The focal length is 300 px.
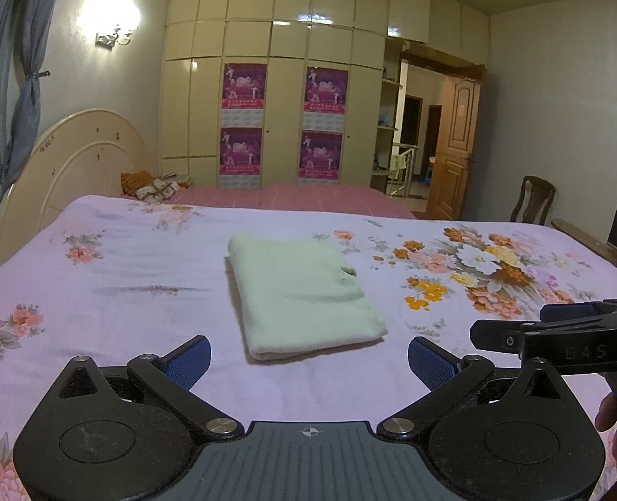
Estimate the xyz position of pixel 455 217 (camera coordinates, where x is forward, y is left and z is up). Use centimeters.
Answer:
(324.9, -172.6, 41.2)

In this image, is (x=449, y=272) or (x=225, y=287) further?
(x=449, y=272)

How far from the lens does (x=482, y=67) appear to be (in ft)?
8.206

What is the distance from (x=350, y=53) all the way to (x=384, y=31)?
46.5 cm

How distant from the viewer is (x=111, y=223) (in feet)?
2.172

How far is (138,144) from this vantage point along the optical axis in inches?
76.92

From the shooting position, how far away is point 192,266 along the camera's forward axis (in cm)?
58.0

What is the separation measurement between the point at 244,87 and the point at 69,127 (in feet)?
5.782

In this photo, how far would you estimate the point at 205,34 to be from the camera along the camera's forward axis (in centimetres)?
213.8

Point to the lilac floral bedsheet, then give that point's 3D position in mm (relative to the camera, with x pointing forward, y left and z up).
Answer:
(109, 294), at (451, 357, -75)

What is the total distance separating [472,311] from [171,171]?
2.828 m

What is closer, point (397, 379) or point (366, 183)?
point (397, 379)

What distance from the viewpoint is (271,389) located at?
0.337 m

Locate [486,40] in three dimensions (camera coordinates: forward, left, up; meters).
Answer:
(2.436, -2.094, 2.535)

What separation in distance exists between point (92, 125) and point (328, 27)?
7.352ft

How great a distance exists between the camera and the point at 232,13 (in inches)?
82.29

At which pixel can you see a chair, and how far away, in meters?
(532, 200), 2.249 meters

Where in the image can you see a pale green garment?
[301, 290]

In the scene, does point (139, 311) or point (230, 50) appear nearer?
point (139, 311)

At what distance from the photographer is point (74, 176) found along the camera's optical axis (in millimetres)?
1159
